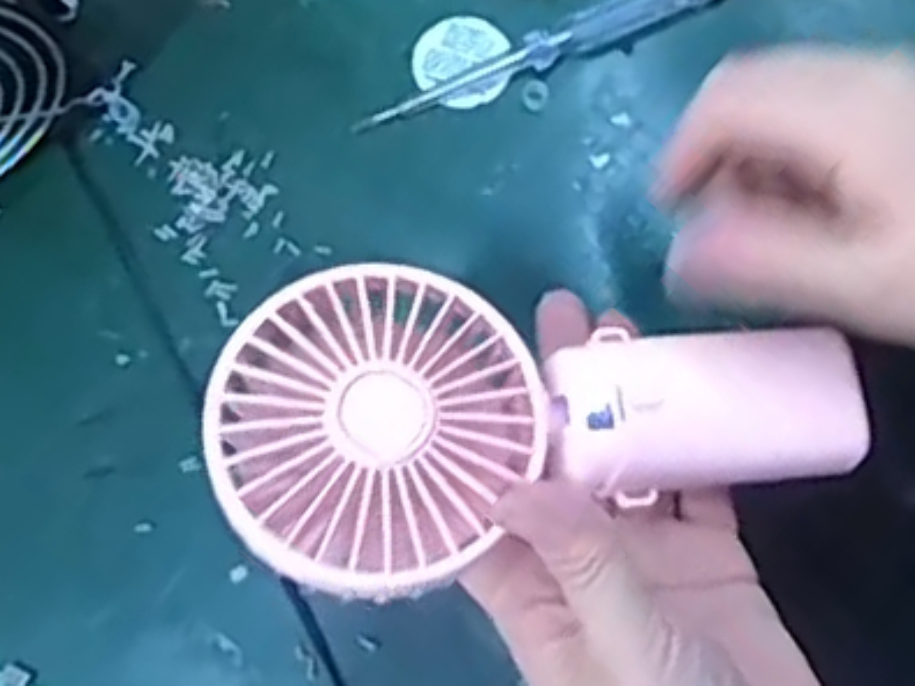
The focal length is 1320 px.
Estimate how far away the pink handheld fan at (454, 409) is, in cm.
37.1
